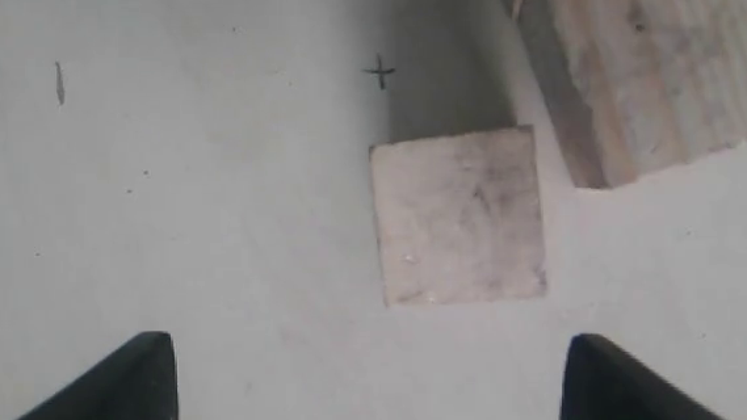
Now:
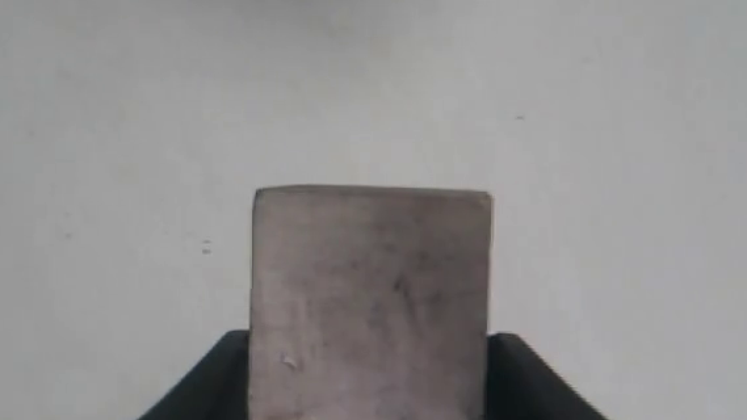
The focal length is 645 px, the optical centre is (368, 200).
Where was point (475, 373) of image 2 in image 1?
moved
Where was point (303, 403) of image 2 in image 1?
moved
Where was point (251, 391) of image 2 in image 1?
on the gripper
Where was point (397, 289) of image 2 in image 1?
moved
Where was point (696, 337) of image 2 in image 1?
out of view
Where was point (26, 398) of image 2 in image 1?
out of view
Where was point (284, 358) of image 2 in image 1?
moved
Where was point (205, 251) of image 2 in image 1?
out of view
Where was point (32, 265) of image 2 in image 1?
out of view
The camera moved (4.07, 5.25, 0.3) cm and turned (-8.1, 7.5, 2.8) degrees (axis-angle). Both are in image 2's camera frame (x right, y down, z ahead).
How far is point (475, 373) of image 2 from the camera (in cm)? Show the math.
Match in image 1: it moved, so can't triangulate
Estimated depth: about 10.2 cm
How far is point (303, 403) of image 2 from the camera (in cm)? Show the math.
Match in image 1: it moved, so can't triangulate
Estimated depth: about 10.3 cm
